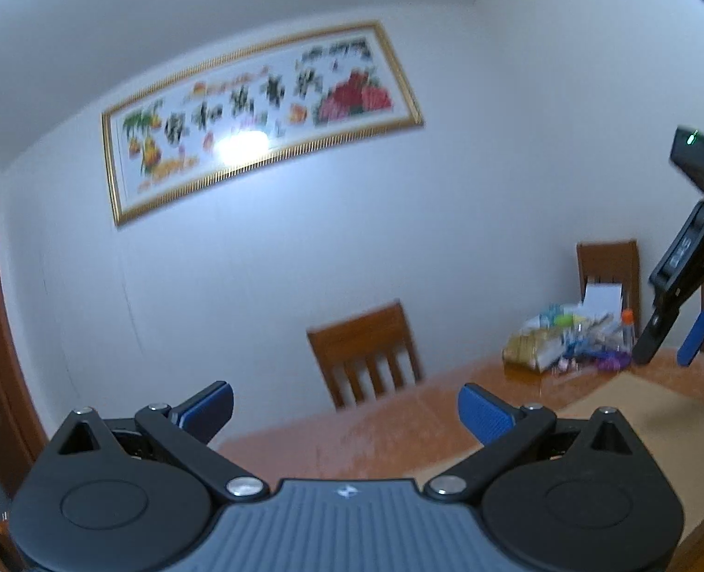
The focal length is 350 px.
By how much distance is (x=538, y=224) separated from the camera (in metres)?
1.316

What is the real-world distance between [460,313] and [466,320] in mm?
35

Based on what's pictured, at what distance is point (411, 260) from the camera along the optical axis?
4.289ft

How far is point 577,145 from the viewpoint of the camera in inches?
45.55

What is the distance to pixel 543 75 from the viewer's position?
1.191 m

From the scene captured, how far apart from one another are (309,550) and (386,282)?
4.182 feet

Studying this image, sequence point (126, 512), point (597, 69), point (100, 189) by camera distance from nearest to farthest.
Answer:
1. point (126, 512)
2. point (597, 69)
3. point (100, 189)

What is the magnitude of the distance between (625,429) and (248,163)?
1415 mm

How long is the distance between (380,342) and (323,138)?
81.7cm

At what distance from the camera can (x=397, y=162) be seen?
1.298 metres

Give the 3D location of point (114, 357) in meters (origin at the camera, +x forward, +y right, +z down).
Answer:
(1.294, -1.073, 0.310)

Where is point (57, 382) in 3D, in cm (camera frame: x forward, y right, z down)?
(127.1, -151.9, 46.7)

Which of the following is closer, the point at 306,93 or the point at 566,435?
the point at 566,435

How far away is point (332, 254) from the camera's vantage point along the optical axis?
1301 mm

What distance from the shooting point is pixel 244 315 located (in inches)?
51.09

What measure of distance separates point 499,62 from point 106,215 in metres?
1.961

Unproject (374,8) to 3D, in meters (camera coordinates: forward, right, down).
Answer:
(1.298, 0.112, -1.359)

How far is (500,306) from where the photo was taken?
4.323 feet

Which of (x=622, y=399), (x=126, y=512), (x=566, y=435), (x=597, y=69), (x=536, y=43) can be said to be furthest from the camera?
(x=536, y=43)

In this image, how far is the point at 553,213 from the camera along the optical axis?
1.315m

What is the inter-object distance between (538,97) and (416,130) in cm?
64.4

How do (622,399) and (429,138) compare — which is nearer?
(622,399)
